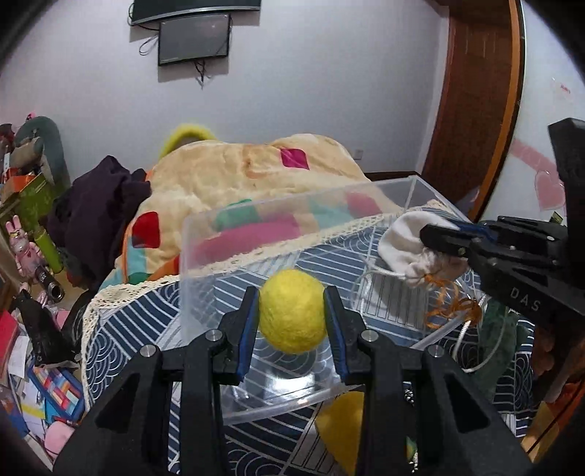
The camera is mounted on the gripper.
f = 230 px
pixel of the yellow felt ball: (293, 311)
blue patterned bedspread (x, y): (139, 322)
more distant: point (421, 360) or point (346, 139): point (346, 139)
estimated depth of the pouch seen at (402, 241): 174 mm
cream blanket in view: yes
